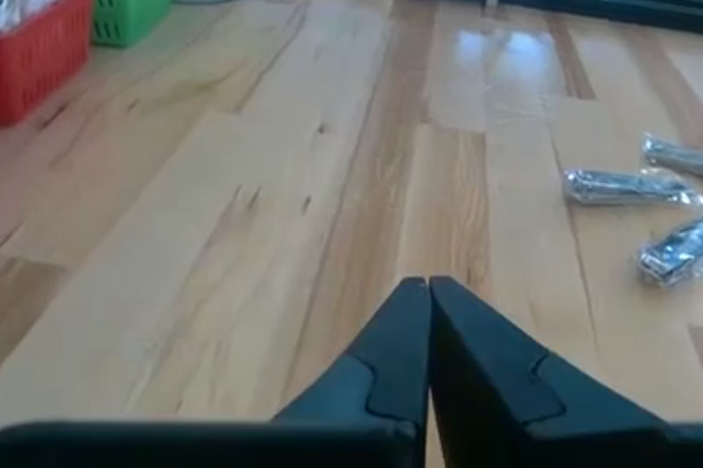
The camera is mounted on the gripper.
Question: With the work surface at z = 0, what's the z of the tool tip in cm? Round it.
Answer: roughly 10 centimeters

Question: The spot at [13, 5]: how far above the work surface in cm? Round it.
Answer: roughly 7 centimeters

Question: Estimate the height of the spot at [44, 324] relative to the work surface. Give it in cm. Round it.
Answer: roughly 0 centimeters

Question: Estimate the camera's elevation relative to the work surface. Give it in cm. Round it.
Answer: roughly 18 centimeters

